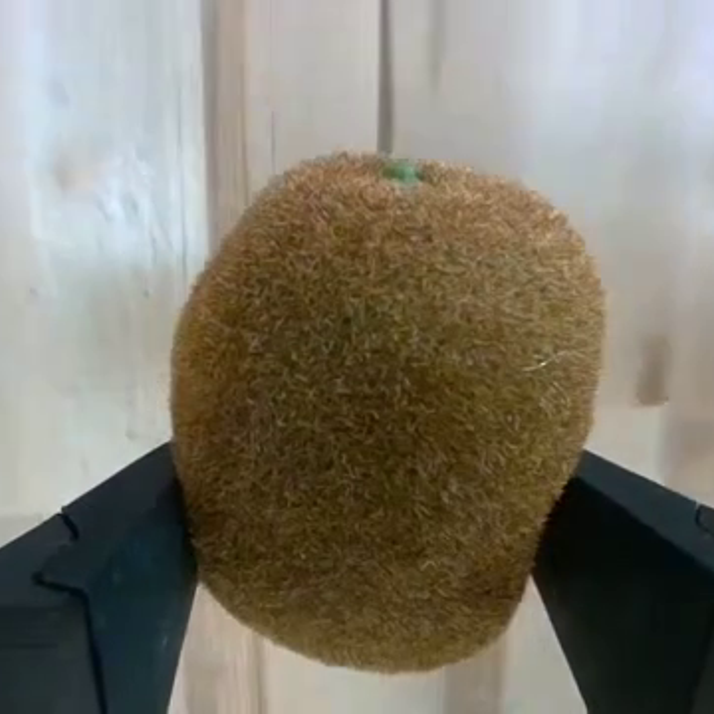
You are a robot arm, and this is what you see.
the brown kiwi at x=385, y=399 width estimate	5.3 cm
the brown kiwi at x=385, y=399 camera depth	7.7 cm
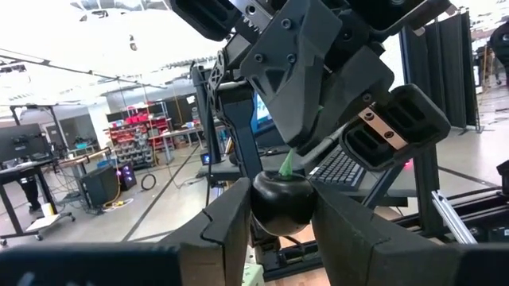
the small dark fruit at x=281, y=202 width estimate	2.3 cm
the small dark fruit at x=281, y=202 camera depth	8.6 cm
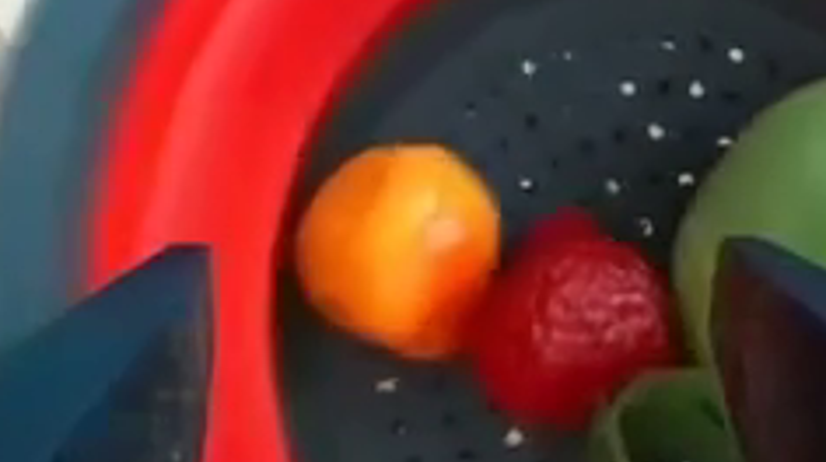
the small orange fruit at x=397, y=246 width estimate	3.0 cm
the small orange fruit at x=397, y=246 camera depth	16.9 cm
